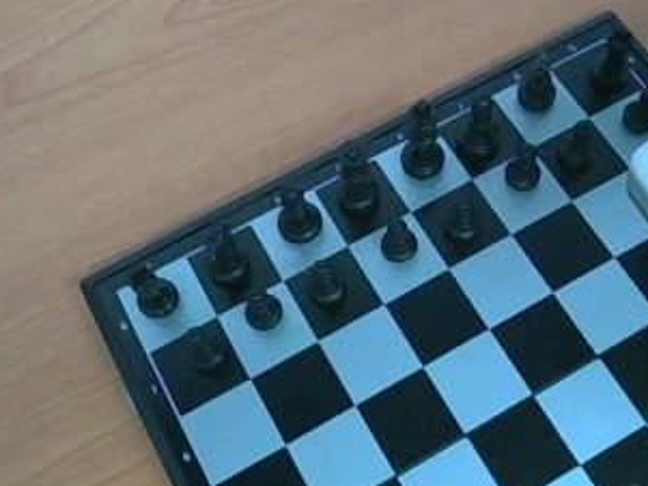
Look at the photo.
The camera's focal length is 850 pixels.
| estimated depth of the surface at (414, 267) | 14.0 inches. |
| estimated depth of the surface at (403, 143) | 15.1 inches. |
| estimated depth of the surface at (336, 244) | 14.4 inches. |
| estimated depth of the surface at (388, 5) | 17.3 inches. |
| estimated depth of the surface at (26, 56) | 17.6 inches. |
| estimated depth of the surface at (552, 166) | 14.6 inches. |
